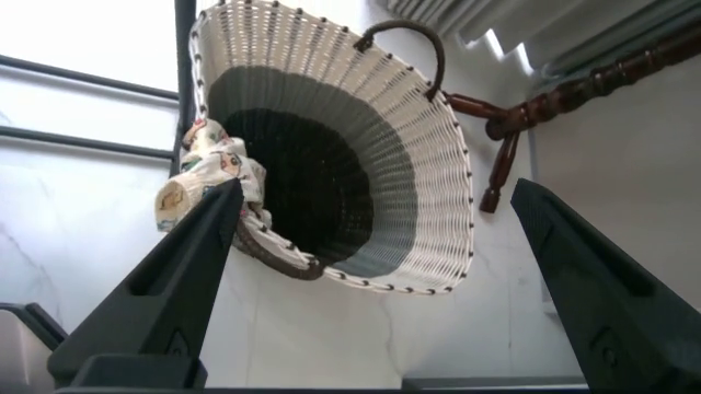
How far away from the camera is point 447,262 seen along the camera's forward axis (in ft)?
1.926

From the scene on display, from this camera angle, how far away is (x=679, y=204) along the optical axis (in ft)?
3.067

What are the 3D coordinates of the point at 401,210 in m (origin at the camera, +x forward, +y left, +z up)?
(0.722, -0.108, -0.026)

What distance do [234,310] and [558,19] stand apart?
1.263 metres

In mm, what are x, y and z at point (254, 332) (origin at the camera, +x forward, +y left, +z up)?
(818, 217, -311)

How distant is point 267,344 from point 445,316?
520mm

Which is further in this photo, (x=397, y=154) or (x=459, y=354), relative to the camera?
(x=459, y=354)

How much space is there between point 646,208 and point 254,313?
3.630 feet

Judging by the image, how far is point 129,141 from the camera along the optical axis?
0.769m

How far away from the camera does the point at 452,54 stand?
1191mm

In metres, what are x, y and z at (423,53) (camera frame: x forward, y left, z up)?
(1.138, -0.242, 0.469)

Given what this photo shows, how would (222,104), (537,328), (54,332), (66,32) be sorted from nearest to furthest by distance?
(54,332)
(222,104)
(66,32)
(537,328)

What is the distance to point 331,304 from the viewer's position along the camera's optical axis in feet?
2.969

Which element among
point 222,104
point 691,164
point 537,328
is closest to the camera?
point 222,104

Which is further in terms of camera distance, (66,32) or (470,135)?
(470,135)

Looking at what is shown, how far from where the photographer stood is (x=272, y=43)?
54.8cm

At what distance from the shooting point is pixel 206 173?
0.357m

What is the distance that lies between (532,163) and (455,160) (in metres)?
0.865

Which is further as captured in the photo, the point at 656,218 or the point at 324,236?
the point at 656,218

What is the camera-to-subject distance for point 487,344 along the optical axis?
1.088 m

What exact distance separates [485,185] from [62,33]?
1.191 metres

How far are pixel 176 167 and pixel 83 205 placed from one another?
0.193m

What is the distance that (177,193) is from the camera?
346mm
